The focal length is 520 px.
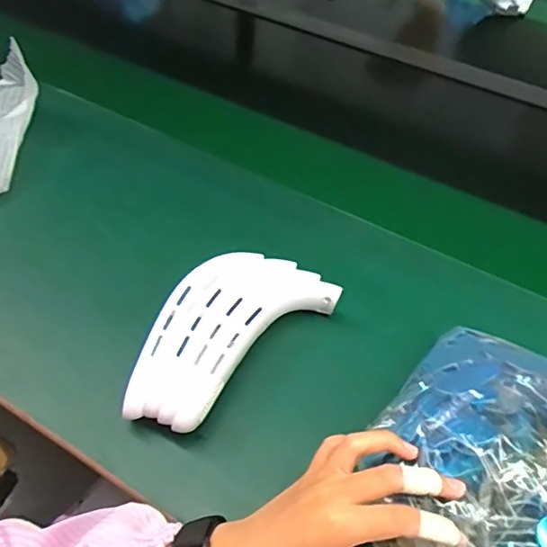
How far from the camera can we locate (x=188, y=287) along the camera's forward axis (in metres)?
0.491

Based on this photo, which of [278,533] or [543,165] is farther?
[543,165]

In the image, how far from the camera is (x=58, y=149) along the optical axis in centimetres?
67.0

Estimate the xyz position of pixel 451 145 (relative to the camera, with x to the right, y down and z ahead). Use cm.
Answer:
(70.4, -50.8, 207.2)

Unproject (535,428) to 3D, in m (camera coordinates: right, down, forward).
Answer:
(0.176, 0.104, 0.351)

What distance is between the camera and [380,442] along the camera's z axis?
339 millimetres

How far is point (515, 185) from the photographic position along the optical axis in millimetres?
2092

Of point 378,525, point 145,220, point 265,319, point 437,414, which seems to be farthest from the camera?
point 145,220

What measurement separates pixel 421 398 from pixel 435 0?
1447mm

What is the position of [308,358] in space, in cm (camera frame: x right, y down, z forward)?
(3.5, 8.6, 52.7)

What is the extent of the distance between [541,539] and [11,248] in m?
0.552

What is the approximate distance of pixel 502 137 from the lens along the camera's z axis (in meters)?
2.007

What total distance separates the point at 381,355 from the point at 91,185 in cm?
39.5

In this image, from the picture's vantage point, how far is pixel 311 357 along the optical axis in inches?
20.74

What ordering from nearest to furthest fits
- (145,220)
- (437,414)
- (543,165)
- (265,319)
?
(437,414) → (265,319) → (145,220) → (543,165)

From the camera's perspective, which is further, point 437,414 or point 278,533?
point 437,414

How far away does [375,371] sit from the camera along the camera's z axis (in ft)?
1.777

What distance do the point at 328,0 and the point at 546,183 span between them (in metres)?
1.331

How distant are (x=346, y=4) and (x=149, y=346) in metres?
1.035

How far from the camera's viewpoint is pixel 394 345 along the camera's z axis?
54.9cm

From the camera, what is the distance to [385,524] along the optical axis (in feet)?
1.002

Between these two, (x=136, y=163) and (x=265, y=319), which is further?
(x=136, y=163)

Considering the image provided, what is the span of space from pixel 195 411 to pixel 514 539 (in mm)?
242
